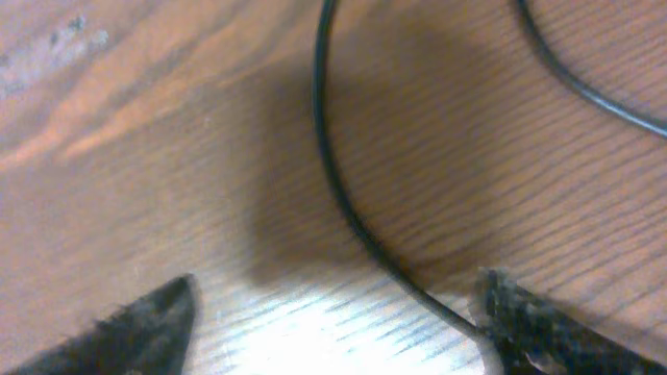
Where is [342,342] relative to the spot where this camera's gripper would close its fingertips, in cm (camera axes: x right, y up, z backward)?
(0.5, -2.5, -3.4)

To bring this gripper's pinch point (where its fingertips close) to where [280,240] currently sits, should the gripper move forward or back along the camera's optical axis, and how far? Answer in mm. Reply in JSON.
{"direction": "forward", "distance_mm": 39}

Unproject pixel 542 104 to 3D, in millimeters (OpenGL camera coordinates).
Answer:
(78, 30, -124)

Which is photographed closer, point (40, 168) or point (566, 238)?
point (566, 238)

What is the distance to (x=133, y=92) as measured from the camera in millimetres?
143

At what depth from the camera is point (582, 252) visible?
12.1cm

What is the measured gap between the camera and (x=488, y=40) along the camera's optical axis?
12.7 cm

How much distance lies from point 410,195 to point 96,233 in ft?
0.431

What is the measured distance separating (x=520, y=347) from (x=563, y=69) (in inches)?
3.97

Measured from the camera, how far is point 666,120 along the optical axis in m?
0.119

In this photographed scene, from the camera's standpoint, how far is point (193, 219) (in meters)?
0.138

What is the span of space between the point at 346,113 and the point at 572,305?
109 mm

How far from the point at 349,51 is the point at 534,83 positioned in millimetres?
70

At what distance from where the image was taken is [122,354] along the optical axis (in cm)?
6.7

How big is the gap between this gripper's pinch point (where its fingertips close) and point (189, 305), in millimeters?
40

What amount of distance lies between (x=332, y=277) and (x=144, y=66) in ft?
0.390

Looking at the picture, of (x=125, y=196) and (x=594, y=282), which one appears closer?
(x=594, y=282)

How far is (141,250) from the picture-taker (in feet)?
0.459

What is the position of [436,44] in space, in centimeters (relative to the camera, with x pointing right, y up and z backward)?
(4.1, 5.5, -12.9)

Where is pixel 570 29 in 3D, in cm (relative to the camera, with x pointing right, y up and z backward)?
(8.9, 5.8, -12.4)

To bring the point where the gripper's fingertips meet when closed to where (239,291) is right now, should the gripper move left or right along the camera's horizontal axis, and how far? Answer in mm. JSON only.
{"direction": "left", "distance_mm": 36}

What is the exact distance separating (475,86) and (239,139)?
9.4 cm

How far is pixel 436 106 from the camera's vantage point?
12.8 cm

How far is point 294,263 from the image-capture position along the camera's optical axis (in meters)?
0.132
